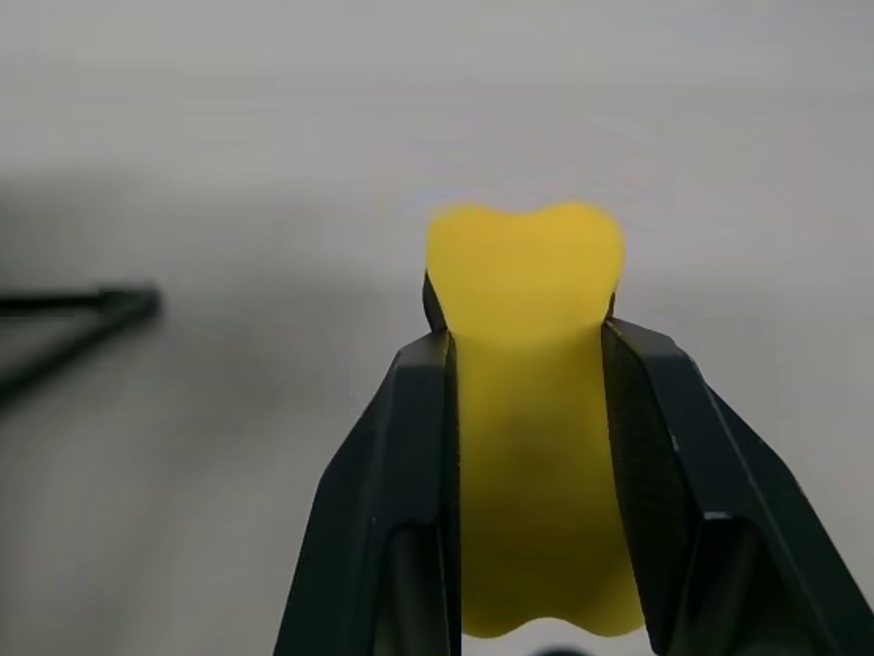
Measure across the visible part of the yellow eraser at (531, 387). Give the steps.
True size ≈ 6.0 cm
Edges: (523, 214), (543, 617)
Size in the image = sqrt((543 - 523)^2 + (617 - 214)^2) = 403 px
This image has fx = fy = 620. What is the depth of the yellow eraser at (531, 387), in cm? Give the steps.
Distance = focal length * true size / size in the image = 620 * 6.0 / 403 = 9.2 cm
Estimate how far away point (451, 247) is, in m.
0.10
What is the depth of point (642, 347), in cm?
8.0
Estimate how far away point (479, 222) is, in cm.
10.2
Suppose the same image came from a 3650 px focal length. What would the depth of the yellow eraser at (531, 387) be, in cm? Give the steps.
Distance = focal length * true size / size in the image = 3650 * 6.0 / 403 = 54.3 cm
